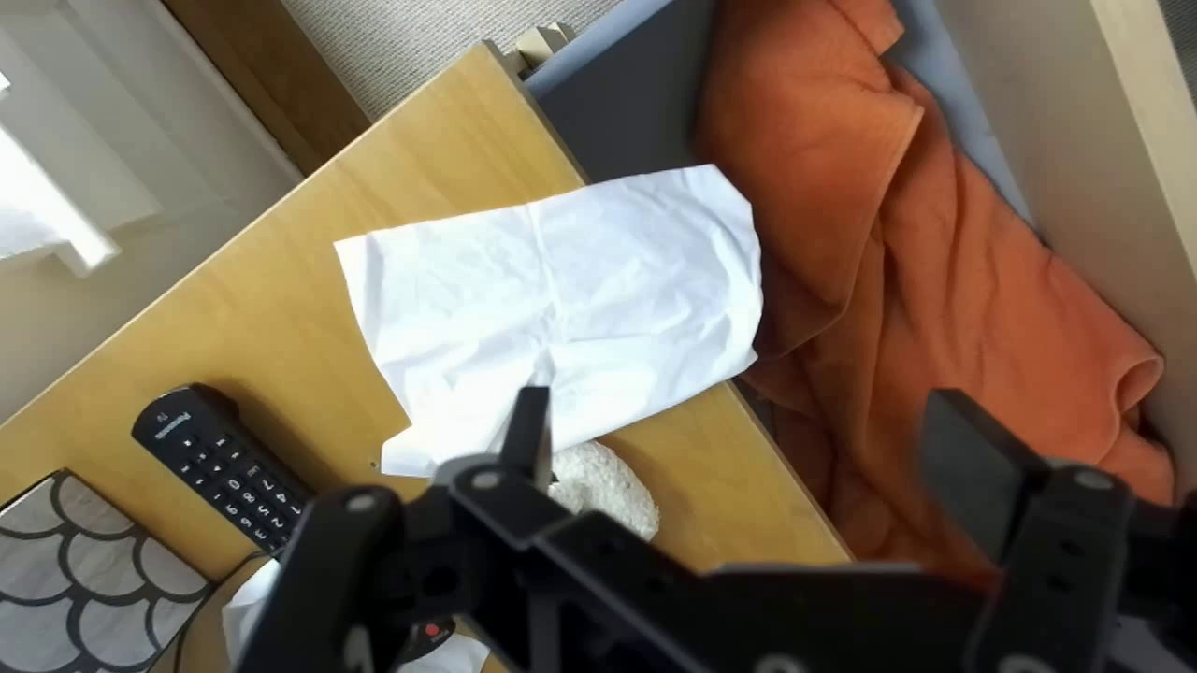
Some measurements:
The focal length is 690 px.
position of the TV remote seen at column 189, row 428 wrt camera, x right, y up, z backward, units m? -0.217, -0.047, -0.361
